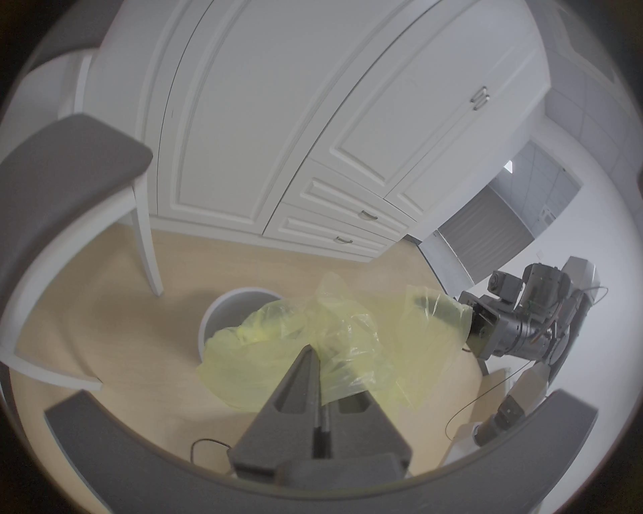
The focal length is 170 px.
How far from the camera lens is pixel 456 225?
5336mm

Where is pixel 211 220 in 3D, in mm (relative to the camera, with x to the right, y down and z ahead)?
(-392, -134, 551)

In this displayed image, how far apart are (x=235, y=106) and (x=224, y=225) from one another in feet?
1.340

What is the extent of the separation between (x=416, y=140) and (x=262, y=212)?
617 mm

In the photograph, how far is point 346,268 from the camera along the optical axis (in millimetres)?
1043

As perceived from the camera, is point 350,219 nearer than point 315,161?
No

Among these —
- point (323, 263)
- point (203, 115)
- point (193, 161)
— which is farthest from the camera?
point (323, 263)

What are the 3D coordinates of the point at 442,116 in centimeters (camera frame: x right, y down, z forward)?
(42.8, -49.6, 42.4)

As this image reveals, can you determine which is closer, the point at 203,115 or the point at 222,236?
the point at 203,115

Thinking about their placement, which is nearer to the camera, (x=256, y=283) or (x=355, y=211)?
(x=256, y=283)

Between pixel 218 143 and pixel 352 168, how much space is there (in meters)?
0.416

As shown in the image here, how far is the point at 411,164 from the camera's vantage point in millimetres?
587

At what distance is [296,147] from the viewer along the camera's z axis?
1.439 ft

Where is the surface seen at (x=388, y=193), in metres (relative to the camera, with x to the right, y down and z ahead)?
(0.289, -0.276, 0.691)

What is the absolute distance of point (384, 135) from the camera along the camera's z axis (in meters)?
0.465

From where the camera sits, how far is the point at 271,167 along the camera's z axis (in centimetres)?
46.9

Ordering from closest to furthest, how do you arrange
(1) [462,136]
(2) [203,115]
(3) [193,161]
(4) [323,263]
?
(2) [203,115] < (3) [193,161] < (1) [462,136] < (4) [323,263]

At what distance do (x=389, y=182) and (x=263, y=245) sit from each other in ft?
1.986

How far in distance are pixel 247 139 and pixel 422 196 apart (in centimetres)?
78.9

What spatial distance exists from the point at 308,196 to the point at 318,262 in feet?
1.346

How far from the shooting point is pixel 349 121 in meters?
0.409

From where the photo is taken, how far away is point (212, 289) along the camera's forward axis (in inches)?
20.57

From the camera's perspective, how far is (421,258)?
88.31 inches
